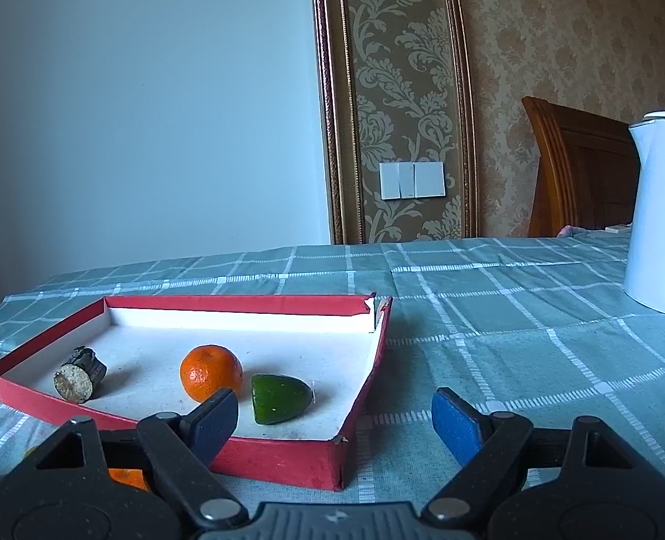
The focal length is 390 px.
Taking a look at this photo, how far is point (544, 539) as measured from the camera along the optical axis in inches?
1.63

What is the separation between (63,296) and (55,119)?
53.9 centimetres

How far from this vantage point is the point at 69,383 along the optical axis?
0.805 feet

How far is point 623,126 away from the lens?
44.67 inches

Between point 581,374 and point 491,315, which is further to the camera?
point 491,315

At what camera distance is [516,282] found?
0.449 meters

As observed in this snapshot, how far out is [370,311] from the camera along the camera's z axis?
13.53 inches

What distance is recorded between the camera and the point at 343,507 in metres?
0.054

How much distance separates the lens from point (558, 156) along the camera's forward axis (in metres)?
0.979

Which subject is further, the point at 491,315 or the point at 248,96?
the point at 248,96

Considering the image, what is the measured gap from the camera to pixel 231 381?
0.248m

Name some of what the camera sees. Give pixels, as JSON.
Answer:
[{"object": "orange", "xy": [129, 478]}]

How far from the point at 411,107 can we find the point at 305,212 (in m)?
0.376

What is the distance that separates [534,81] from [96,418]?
1357 mm

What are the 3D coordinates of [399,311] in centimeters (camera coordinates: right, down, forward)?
(6.9, 4.2, 39.7)

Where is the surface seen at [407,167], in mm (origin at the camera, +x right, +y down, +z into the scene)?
(183, -255, 927)

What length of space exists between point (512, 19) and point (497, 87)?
0.284 metres

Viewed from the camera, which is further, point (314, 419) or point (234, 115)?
point (234, 115)
